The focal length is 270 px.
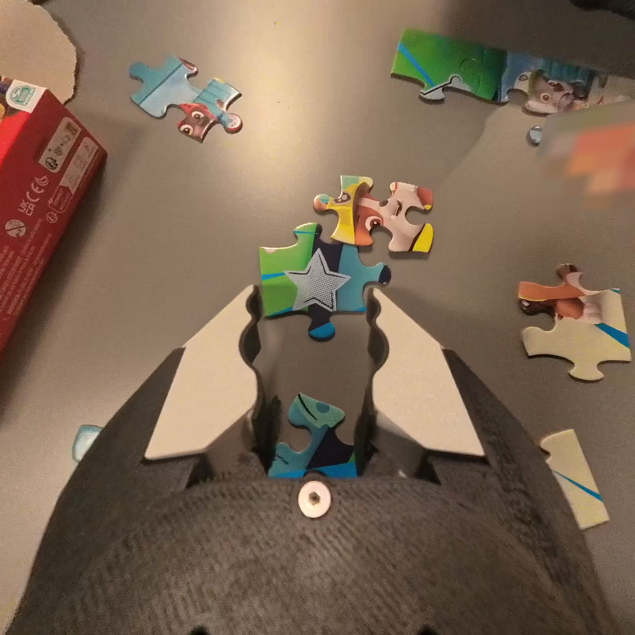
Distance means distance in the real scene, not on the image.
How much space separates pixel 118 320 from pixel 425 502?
6.56 inches

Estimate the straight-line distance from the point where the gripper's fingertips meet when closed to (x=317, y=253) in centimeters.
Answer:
2.4

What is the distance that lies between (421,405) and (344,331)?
0.263 feet

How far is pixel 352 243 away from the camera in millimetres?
160

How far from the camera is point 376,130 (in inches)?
6.93

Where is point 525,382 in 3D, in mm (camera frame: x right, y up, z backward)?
(115, -36, -147)

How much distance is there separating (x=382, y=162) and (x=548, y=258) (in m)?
0.118

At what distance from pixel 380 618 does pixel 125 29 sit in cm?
31.9

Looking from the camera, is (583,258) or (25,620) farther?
(583,258)

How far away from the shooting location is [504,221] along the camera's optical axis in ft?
0.543

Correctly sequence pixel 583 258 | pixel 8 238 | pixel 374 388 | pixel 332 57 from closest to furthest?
pixel 374 388, pixel 8 238, pixel 583 258, pixel 332 57

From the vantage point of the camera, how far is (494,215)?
166mm

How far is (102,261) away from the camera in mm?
154

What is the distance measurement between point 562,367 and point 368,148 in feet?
0.572

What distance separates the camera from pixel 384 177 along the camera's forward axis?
0.170 m

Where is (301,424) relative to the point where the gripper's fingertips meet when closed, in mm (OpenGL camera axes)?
(-9, -71, 12)

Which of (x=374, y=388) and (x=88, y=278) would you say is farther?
(x=88, y=278)

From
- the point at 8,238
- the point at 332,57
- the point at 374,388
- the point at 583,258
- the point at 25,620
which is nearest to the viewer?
the point at 25,620

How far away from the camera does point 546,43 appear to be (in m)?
0.193

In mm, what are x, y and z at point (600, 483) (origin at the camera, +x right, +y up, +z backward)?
(146, -86, -138)

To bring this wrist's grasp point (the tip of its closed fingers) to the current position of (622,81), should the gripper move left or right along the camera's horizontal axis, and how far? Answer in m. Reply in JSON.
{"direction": "right", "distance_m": 0.214}

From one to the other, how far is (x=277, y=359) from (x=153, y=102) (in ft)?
0.613

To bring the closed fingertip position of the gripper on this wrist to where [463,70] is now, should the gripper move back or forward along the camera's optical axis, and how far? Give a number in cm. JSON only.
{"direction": "forward", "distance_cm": 3.4}

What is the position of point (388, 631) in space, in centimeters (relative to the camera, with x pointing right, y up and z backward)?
(1.0, -4.3, -3.7)

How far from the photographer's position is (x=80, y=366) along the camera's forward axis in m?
0.142

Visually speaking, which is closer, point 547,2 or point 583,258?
point 583,258

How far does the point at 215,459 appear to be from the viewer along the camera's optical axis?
6.2 cm
